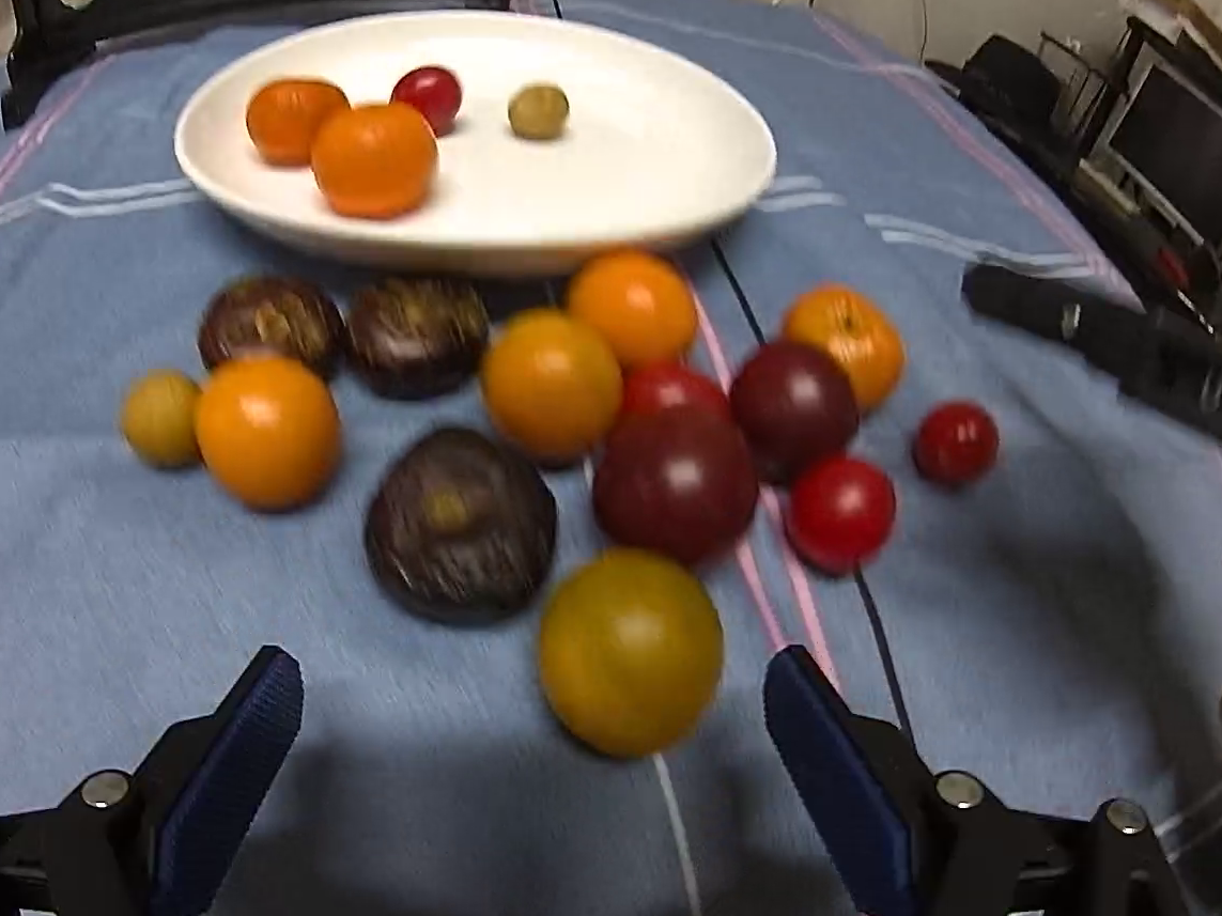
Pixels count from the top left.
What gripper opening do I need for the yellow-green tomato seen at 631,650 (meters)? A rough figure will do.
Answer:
0.04 meters
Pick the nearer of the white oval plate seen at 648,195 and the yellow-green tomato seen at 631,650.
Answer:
the yellow-green tomato
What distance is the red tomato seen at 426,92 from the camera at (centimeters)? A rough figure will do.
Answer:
24 centimeters
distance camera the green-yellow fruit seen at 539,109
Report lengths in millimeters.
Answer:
252 millimeters
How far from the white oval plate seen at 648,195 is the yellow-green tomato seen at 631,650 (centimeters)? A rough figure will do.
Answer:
20 centimeters
